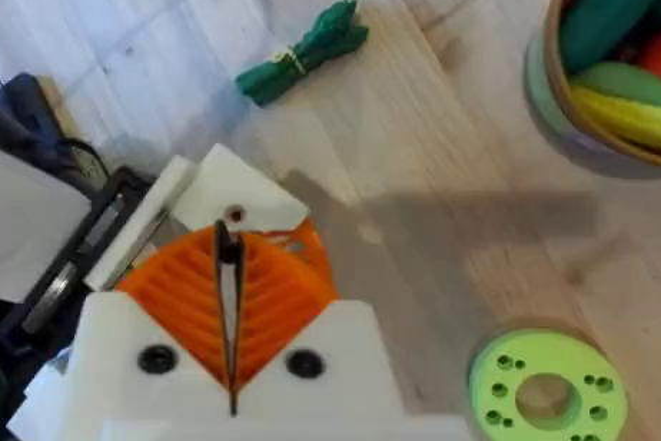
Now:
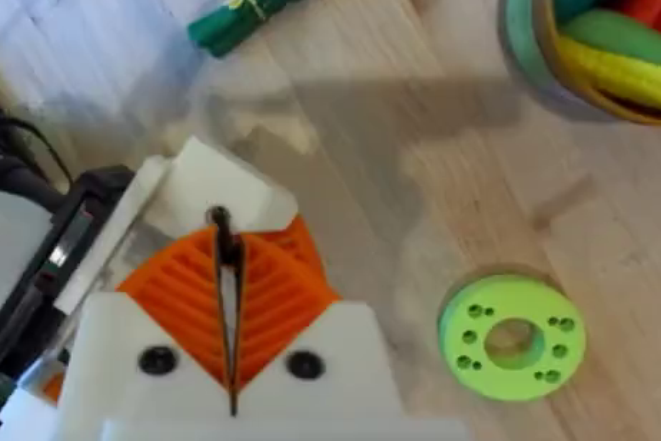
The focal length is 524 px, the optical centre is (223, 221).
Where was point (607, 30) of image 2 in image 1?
[618, 79]
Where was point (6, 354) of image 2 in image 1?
[39, 327]
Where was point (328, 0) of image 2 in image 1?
[363, 60]
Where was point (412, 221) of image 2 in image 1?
[441, 267]
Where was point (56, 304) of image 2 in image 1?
[86, 280]
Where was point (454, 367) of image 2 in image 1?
[483, 422]
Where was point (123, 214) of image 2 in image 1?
[150, 205]
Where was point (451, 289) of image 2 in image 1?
[481, 341]
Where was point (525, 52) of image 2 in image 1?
[545, 103]
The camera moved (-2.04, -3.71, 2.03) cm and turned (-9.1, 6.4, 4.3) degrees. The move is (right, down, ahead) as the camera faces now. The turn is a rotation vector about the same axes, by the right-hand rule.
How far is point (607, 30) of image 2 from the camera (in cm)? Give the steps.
Same point in image 1: (618, 79)
Lens distortion: small
With the camera's turn undone = (618, 79) rotated by (9.1, -6.4, -4.3) degrees = (539, -28)
Disparity in x = 539 - 607 = -68 px
Pixels from centre = 539 - 223 = 316 px
Depth = (focal length * move right - pixels from centre * move ahead) / disparity = (524 * (-2.04) - 316 * 2.03) / (-68) = (-1068.96 - 641.48) / (-68) = -1710.44 / (-68) = 25.2 cm
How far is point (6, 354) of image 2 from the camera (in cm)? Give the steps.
Same point in image 1: (39, 327)
Lens distortion: small
With the camera's turn undone = (39, 327) rotated by (9.1, -6.4, -4.3) degrees = (-19, 261)
Disparity in y = 261 - 354 = -93 px
Pixels from centre = 261 - 221 = 40 px
Depth = (focal length * move down - pixels from centre * move ahead) / disparity = (524 * (-3.71) - 40 * 2.03) / (-93) = (-1944.04 - 81.2) / (-93) = -2025.24 / (-93) = 21.8 cm
